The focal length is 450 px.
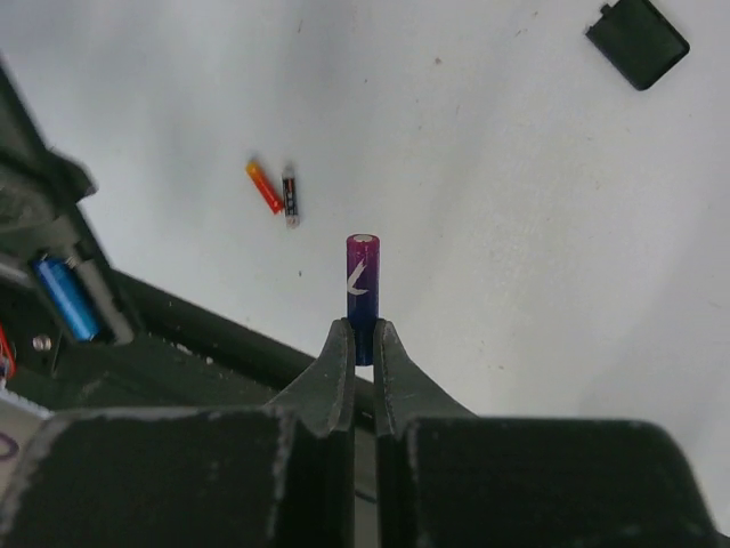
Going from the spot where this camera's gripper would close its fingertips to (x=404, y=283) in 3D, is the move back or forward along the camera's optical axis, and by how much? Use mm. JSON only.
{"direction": "forward", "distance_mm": 202}

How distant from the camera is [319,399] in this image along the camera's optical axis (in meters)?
0.082

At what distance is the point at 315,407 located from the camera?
0.078 m

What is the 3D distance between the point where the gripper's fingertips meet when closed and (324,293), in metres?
0.216

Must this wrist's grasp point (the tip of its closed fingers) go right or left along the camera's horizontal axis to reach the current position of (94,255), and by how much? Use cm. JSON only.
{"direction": "left", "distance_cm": 11.5}

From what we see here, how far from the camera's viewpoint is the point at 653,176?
31.1 cm

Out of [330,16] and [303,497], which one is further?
[330,16]

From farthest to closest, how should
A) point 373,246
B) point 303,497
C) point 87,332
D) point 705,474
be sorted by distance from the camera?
point 705,474
point 87,332
point 373,246
point 303,497

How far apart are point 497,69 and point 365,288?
9.79 inches

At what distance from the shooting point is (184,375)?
15.47 inches

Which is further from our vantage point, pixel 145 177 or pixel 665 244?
pixel 145 177

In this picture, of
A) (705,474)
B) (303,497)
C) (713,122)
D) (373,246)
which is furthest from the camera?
(705,474)

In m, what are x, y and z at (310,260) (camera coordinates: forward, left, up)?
(0.359, 0.047, 0.013)

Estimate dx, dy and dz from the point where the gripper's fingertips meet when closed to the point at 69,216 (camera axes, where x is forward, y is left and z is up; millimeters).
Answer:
(24, 117, 41)

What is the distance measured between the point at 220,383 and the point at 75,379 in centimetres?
14.3

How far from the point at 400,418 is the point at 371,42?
315mm

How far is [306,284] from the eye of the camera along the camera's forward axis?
14.32 inches

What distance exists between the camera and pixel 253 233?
1.186 feet

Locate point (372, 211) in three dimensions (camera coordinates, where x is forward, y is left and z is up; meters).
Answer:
(0.345, -0.002, 0.050)

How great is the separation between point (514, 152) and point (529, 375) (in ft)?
0.562

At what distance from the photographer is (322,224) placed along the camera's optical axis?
0.352 metres

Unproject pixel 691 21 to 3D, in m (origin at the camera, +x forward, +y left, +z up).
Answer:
(0.289, -0.211, 0.168)

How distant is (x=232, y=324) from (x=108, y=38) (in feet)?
0.812

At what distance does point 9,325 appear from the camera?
397 millimetres

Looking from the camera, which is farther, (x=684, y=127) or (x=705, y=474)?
(x=705, y=474)

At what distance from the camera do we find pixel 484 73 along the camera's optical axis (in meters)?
0.314

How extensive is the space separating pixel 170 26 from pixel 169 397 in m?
0.308
